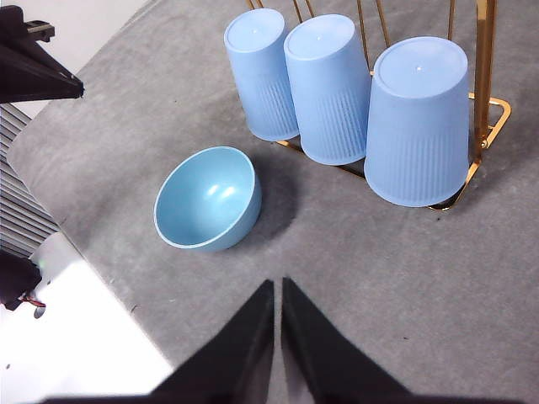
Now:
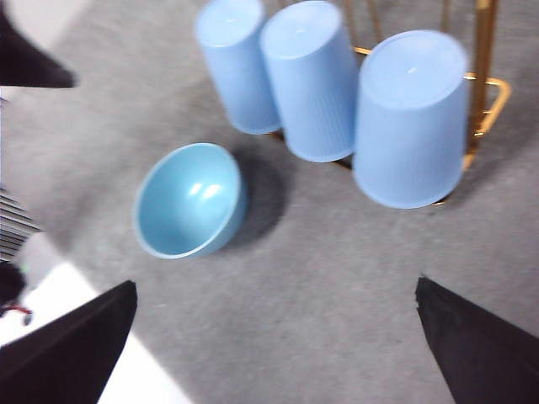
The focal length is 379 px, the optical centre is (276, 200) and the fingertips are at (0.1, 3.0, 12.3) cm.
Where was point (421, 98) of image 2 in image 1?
[427, 90]
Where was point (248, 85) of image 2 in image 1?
[269, 91]
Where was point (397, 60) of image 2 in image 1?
[406, 59]
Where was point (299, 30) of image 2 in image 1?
[318, 37]
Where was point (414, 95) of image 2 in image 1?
[421, 87]
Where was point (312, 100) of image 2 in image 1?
[327, 101]
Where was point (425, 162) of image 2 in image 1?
[431, 154]
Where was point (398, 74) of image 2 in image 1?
[407, 71]
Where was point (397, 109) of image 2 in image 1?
[404, 99]
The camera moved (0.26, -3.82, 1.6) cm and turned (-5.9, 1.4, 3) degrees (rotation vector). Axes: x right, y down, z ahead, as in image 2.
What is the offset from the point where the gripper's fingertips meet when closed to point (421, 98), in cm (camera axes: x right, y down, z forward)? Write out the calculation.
In image 1: (427, 90)
Lens distortion: small
Without the rotation = (427, 90) rotated by (5.9, -1.4, -3) degrees = (415, 40)
Disparity in y = 40 - 98 = -58 px
Pixels from centre = 40 - 200 = -160 px
Depth = (focal length · move down - pixels from centre · move ahead) / disparity = (379 · (-3.82) - (-160) · 1.6) / (-58) = (-1447.78 - (-256)) / (-58) = -1191.78 / (-58) = 20.5 cm
Right of the camera = (x - centre x) · depth / focal length = (421 - 276) · 20.5 / 379 = 7.8 cm
Down from the camera = (y - centre y) · depth / focal length = (98 - 200) · 20.5 / 379 = -5.5 cm
Offset = (right, down, depth) - fingertips = (7.8, -5.5, 20.5) - (0.1, 3.0, 12.3) = (7.7, -8.5, 8.2) cm
Between the fingers? no
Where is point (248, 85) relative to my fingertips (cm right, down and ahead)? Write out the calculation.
In image 1: (269, 91)
Lens distortion: small
Without the rotation = (269, 91) rotated by (5.9, -1.4, -3) degrees = (252, 48)
Disparity in y = 48 - 85 = -37 px
Pixels from centre = 48 - 200 = -152 px
Depth = (focal length · move down - pixels from centre · move ahead) / disparity = (379 · (-3.82) - (-152) · 1.6) / (-37) = (-1447.78 - (-243.2)) / (-37) = -1204.58 / (-37) = 32.6 cm
Right of the camera = (x - centre x) · depth / focal length = (248 - 276) · 32.6 / 379 = -2.4 cm
Down from the camera = (y - centre y) · depth / focal length = (85 - 200) · 32.6 / 379 = -9.9 cm
Offset = (right, down, depth) - fingertips = (-2.4, -9.9, 32.6) - (0.1, 3.0, 12.3) = (-2.5, -12.9, 20.3) cm
Between the fingers? no
